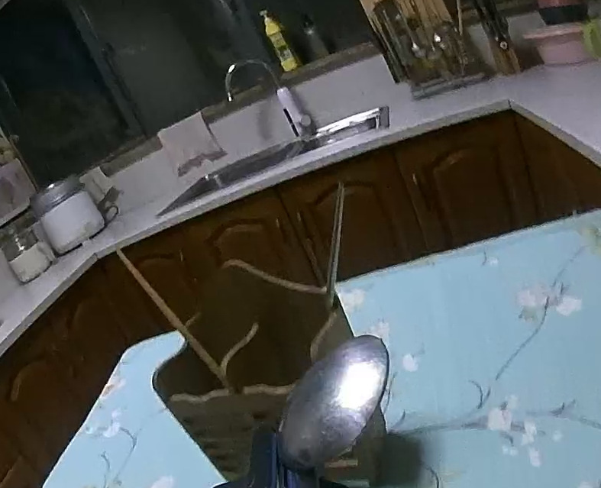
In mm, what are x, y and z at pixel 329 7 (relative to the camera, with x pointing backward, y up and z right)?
(-1744, 971, 127)

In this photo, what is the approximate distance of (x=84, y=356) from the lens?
138.9cm

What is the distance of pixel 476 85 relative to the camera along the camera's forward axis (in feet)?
4.841

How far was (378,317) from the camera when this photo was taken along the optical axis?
1.801ft

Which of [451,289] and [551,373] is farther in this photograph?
[451,289]

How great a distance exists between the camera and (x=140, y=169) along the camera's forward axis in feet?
6.682

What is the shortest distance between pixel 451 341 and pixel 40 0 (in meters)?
2.476

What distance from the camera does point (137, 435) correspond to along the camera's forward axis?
1.716 ft

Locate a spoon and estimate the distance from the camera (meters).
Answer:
(334,405), 0.101 meters

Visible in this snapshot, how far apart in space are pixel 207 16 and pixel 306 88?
589 millimetres

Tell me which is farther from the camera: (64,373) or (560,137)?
(64,373)

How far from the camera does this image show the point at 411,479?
0.322 meters

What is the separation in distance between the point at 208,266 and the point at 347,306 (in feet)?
3.268

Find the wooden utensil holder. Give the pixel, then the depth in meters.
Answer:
(218, 424), 0.343 meters

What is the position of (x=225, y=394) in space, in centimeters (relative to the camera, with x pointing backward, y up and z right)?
(-32.4, -10.8, -5.4)

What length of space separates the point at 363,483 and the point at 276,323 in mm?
147

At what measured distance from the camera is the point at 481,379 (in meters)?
0.388

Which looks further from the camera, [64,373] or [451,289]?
[64,373]

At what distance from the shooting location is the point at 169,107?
205.3 cm
